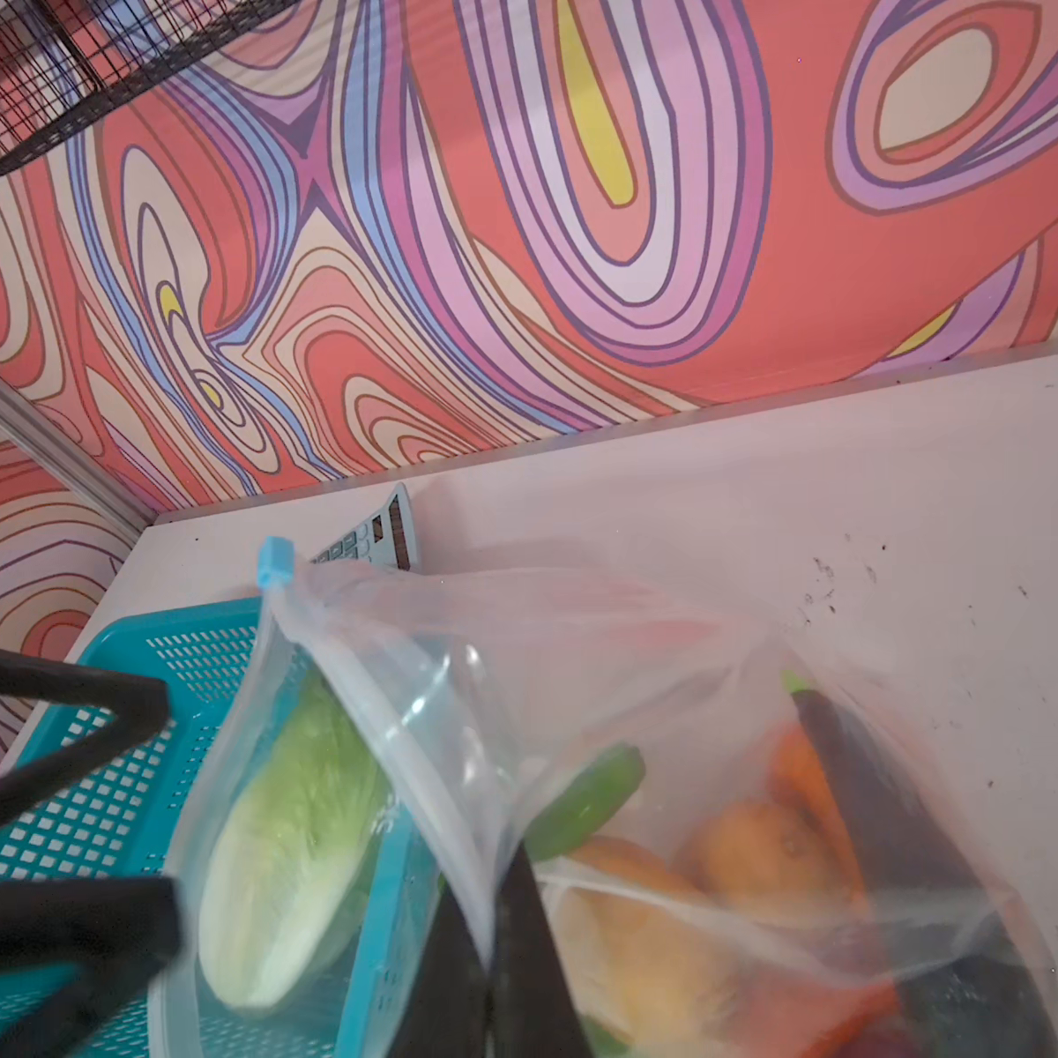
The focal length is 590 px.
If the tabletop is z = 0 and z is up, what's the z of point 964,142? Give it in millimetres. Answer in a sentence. Point 964,142 is 141 mm above the tabletop.
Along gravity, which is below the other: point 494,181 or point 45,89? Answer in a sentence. Of point 494,181 and point 45,89, point 494,181 is lower.
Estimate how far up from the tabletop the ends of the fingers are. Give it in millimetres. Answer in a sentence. The tool tip's height over the tabletop is 279 mm.
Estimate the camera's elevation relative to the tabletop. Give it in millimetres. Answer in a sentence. The lens's height over the tabletop is 374 mm.
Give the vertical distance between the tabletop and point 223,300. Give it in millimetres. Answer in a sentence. Relative to the tabletop, the height of point 223,300 is 212 mm.
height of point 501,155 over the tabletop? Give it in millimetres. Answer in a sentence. Measured up from the tabletop, point 501,155 is at 233 mm.
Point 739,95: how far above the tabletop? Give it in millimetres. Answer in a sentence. Relative to the tabletop, the height of point 739,95 is 212 mm.
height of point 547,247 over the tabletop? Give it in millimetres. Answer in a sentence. Measured up from the tabletop, point 547,247 is at 161 mm.
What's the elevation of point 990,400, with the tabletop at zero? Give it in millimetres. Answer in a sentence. Point 990,400 is 0 mm above the tabletop.
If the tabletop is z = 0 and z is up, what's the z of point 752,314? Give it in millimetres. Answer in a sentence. Measured up from the tabletop, point 752,314 is at 62 mm.
